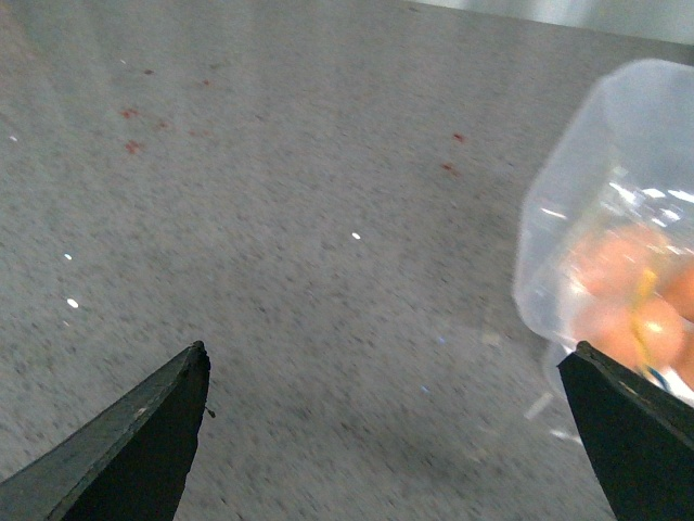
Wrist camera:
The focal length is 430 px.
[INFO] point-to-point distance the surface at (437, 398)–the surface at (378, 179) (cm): 18
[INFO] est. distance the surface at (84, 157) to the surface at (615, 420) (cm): 39
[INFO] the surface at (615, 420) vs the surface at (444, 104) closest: surface at (615, 420)
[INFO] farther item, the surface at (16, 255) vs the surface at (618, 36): surface at (618, 36)
